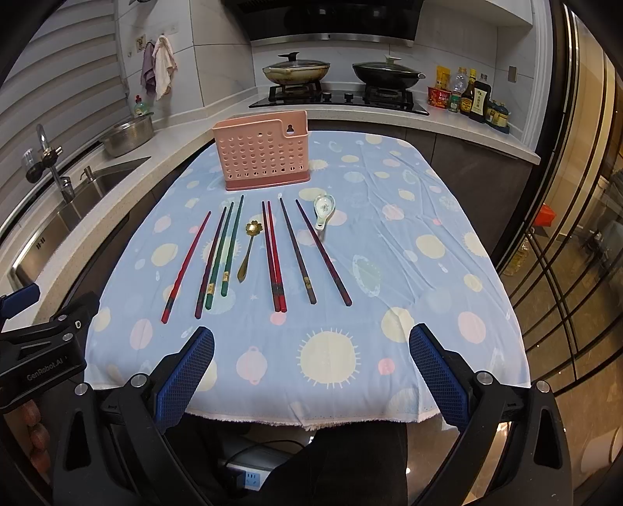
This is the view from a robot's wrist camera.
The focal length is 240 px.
(1) What's the distance from my viewpoint to the point at (257, 311)? Use millimetres.
Solution: 293 millimeters
(2) What's the distance from my viewpoint to the point at (223, 412)? Use millimetres.
Solution: 215 millimeters
(3) What's the distance from my viewpoint to the point at (507, 243)? Use millimetres.
Solution: 991 millimeters
(4) What's the distance from my viewpoint to the point at (326, 307)? Use millimetres.
Solution: 294 millimeters
(5) What's the distance from my viewpoint to the point at (381, 202)? Use millimetres.
Solution: 438 millimeters
